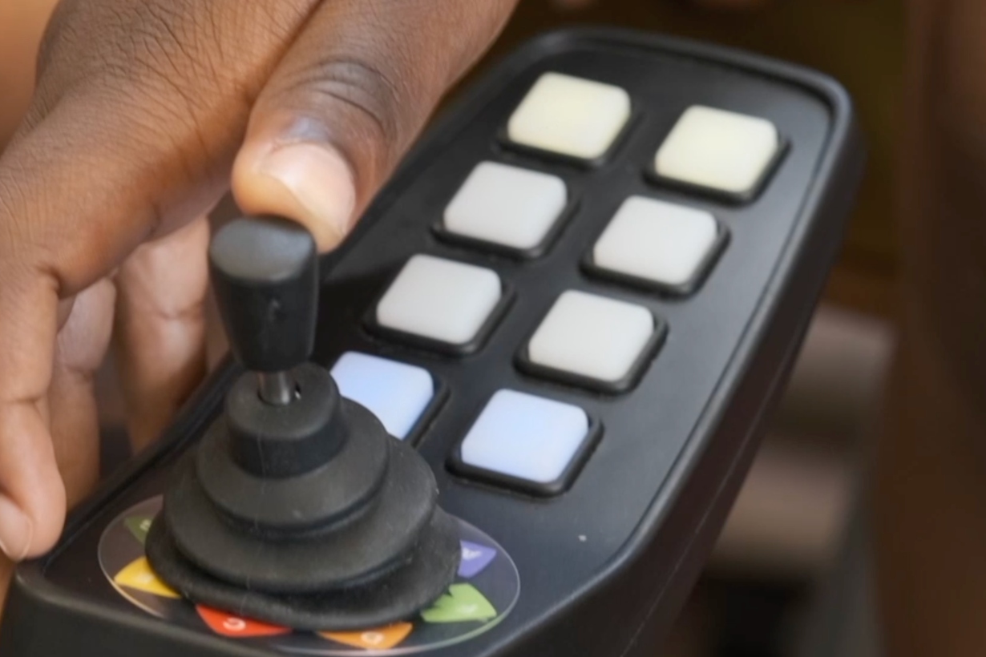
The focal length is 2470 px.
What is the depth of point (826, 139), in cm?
48.4
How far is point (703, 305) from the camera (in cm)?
44.9
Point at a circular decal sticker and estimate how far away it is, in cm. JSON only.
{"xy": [411, 634], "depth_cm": 38.4}
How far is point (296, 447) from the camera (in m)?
0.384
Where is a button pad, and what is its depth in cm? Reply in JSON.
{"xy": [527, 442], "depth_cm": 42.1}
